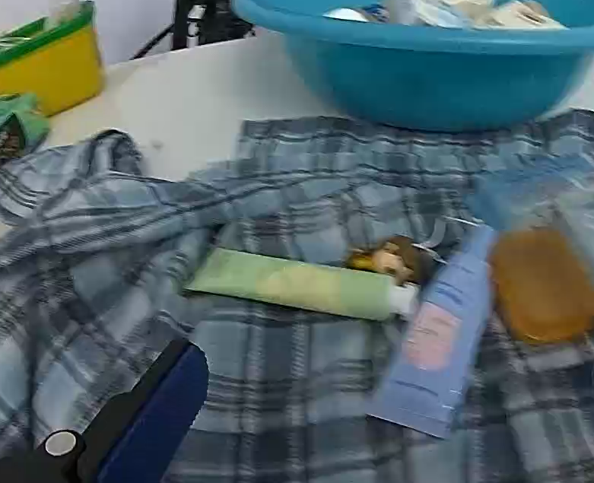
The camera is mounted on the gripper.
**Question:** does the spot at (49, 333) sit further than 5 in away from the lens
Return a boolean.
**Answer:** True

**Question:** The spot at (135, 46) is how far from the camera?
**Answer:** That's 1.416 m.

